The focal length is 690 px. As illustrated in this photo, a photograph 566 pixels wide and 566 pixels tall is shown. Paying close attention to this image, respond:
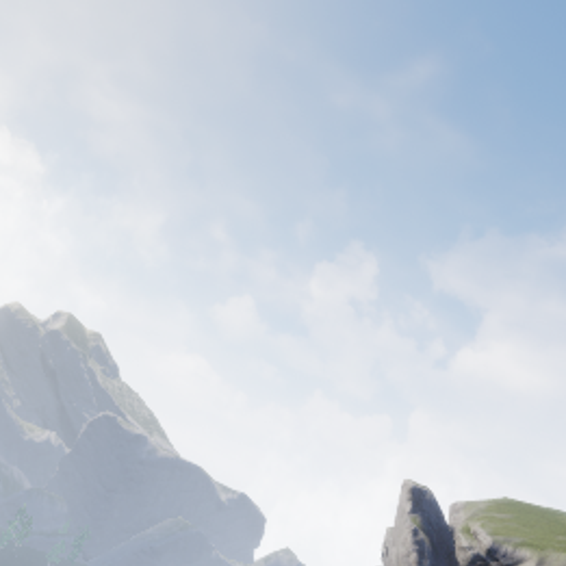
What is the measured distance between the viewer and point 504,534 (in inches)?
2809

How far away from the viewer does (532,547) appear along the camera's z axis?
68112mm

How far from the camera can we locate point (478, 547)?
231 ft

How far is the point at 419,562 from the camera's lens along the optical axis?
71.5 meters
